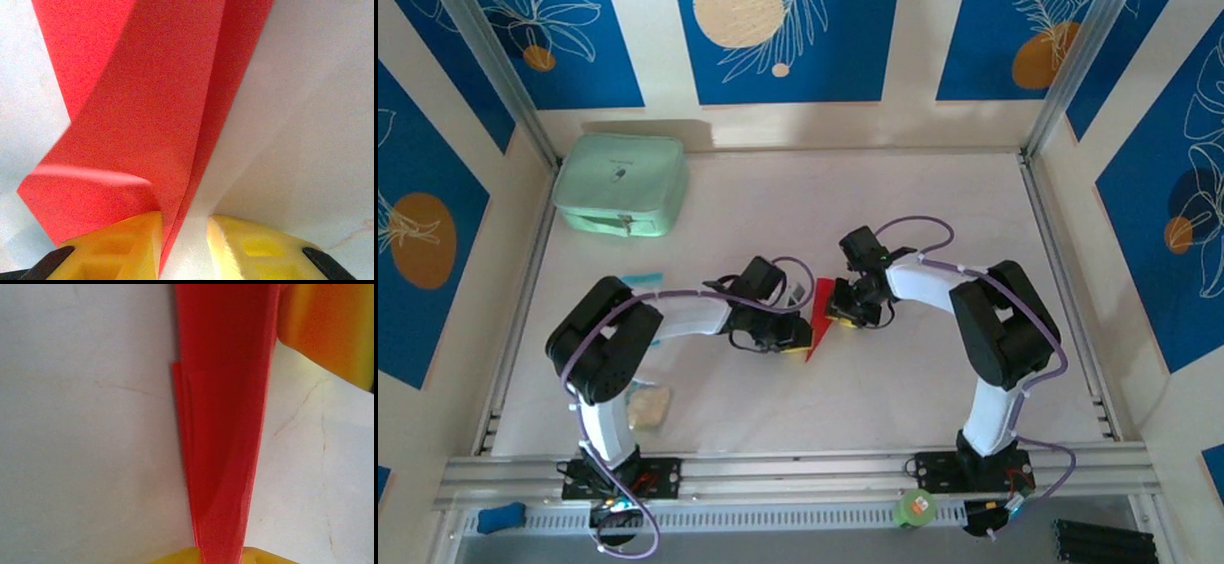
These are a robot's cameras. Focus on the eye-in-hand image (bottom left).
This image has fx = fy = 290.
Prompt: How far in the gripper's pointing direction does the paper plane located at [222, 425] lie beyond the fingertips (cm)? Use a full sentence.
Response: For the fingertips to be even with the paper plane located at [222, 425], the arm must advance 1.2 centimetres.

